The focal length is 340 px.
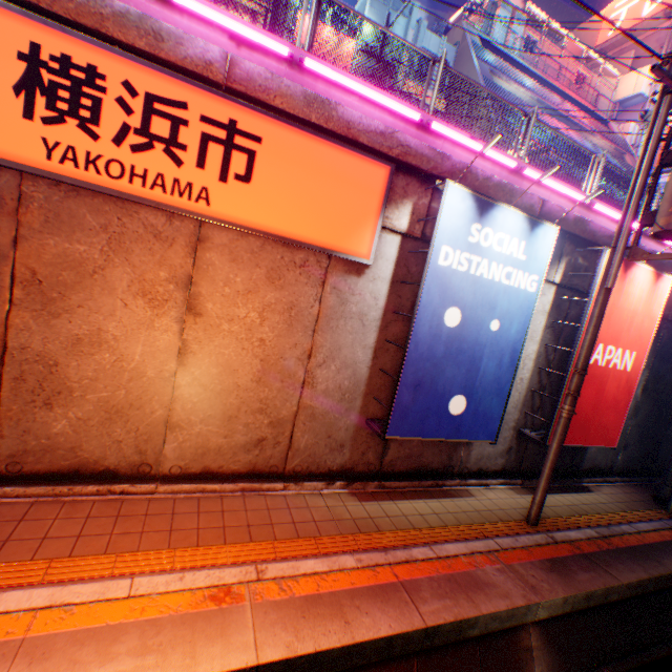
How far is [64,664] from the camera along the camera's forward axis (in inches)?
113

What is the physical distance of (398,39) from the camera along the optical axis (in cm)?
609

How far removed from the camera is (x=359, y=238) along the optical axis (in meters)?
5.53

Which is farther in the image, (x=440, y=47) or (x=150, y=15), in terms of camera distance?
(x=440, y=47)

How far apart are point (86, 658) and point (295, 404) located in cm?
365

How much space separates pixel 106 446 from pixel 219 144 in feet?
15.1

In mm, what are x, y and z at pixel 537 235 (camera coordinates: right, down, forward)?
(3712, -1851, 6203)

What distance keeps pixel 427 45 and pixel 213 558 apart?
2435cm

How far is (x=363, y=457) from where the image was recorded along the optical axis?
6.60 metres

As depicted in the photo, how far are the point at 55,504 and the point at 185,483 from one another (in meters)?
1.61

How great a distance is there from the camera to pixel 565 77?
27219 mm

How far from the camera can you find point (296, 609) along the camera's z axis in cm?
383

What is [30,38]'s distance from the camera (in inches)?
146

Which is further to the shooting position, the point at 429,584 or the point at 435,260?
the point at 435,260

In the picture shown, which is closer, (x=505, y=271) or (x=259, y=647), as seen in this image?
(x=259, y=647)

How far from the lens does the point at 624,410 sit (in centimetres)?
831

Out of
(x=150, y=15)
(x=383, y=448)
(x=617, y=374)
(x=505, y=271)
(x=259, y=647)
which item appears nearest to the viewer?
(x=259, y=647)

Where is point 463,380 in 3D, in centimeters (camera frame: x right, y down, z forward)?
(237, 83, 624)

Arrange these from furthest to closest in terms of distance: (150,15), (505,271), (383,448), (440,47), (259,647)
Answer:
(440,47), (383,448), (505,271), (150,15), (259,647)

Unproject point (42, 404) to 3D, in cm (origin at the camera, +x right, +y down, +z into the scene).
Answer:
(-395, 93, 453)

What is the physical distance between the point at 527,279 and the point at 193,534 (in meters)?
6.92

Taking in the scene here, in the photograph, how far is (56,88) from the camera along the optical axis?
386cm

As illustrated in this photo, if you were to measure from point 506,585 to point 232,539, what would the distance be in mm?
4005
